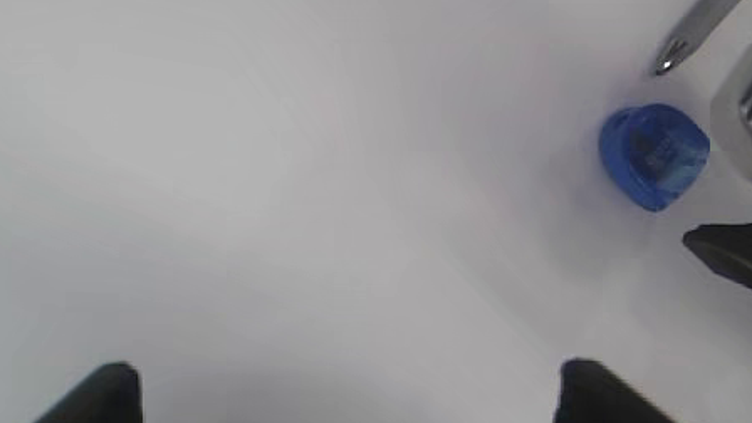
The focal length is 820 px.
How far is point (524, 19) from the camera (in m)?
0.323
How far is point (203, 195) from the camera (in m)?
0.294
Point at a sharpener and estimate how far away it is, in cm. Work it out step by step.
Pixel: (653, 156)
Edge pixels: (613, 112), (688, 187)
Size in the image = √((688 − 613)² + (187 − 112)²) = 106 px
True size ≈ 4.0 cm
Distance = focal length × true size ÷ size in the image = 820 × 4.0 ÷ 106 = 30.9 cm
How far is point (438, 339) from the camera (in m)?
0.314
